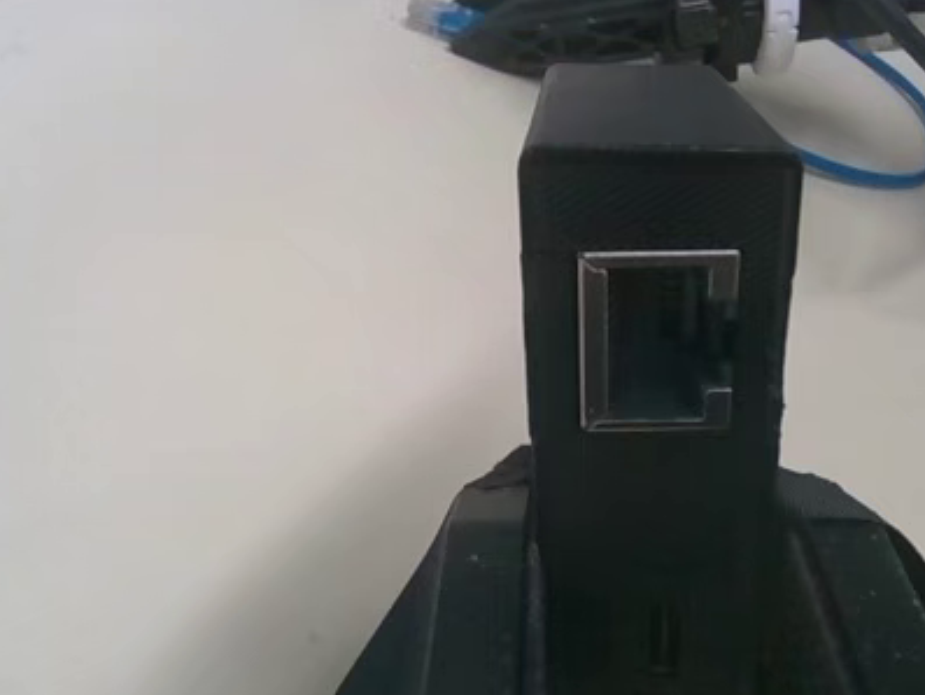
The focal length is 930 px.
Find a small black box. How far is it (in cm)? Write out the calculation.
Position in the image: (658, 406)
Endpoints: (530, 413), (781, 413)
Apparent size = 781 - 530 = 251 px
Actual size ≈ 2.0 cm
Depth = focal length * actual size / apparent size = 930 * 2.0 / 251 = 7.4 cm
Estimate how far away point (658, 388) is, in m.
0.07
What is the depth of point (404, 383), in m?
0.20
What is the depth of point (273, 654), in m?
0.15
